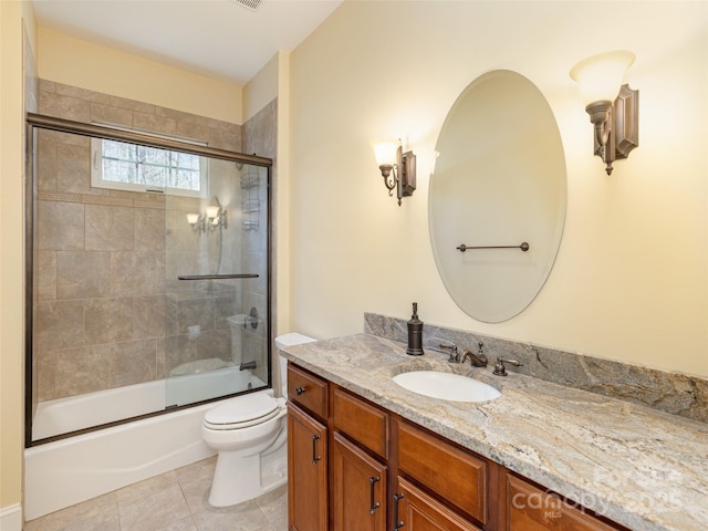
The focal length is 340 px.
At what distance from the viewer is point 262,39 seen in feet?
8.13

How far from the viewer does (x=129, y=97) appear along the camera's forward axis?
273 cm

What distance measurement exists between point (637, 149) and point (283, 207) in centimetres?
217

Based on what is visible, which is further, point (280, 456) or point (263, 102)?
point (263, 102)

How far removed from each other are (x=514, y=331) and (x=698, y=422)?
1.70 ft

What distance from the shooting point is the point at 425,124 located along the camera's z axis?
1588 mm

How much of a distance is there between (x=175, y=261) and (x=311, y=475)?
192 centimetres

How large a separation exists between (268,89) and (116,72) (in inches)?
45.9

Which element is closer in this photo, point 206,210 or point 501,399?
point 501,399

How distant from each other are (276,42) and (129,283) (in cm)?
219

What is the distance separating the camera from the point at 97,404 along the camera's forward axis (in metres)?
2.58

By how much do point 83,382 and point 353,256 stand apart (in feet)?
7.60

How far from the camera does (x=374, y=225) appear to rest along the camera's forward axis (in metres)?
1.87

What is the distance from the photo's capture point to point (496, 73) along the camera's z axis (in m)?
1.32

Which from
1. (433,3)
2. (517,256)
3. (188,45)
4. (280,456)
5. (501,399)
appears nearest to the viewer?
(501,399)

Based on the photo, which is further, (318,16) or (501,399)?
(318,16)

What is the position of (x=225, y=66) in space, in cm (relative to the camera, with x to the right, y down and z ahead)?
(-109, -168, 288)

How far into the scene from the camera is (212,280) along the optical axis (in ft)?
8.95

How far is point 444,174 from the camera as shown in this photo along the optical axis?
152cm

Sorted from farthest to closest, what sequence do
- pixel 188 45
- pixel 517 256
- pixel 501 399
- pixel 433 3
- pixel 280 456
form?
pixel 188 45 → pixel 280 456 → pixel 433 3 → pixel 517 256 → pixel 501 399

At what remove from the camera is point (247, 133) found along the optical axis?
3.18m

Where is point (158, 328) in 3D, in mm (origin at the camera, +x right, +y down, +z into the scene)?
(-1647, 527, 2869)

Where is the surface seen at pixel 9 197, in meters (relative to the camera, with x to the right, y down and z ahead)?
(-1.74, -0.34, 1.72)
